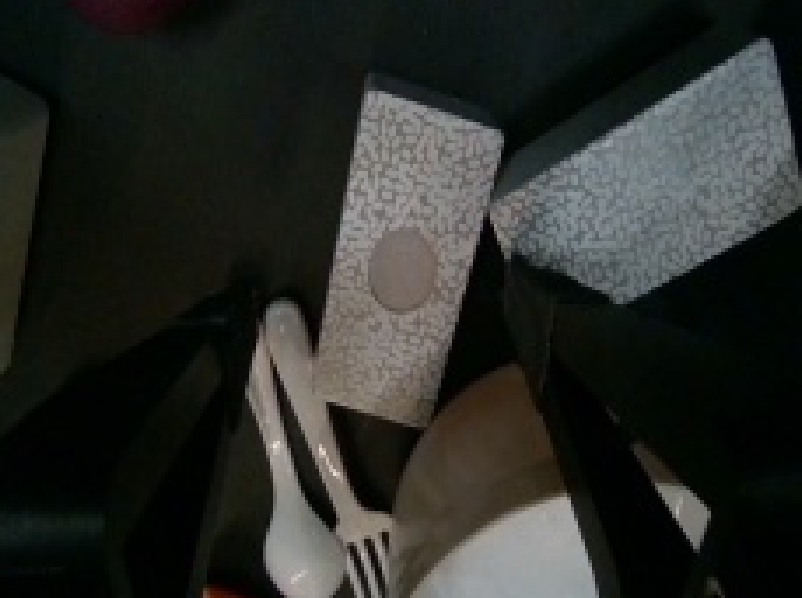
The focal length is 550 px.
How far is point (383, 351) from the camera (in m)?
0.157
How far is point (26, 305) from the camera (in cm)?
18.6
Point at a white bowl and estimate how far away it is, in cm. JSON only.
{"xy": [572, 571], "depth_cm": 19.2}
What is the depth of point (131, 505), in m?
0.077
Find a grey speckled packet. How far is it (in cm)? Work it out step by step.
Location: (404, 257)
Endpoints: (337, 239), (471, 266)
Apparent size = sqrt((471 - 337)^2 + (266 - 239)^2) = 137 px
Real size ≈ 3.6 cm
Depth = focal length * real size / apparent size = 550 * 3.6 / 137 = 14.5 cm
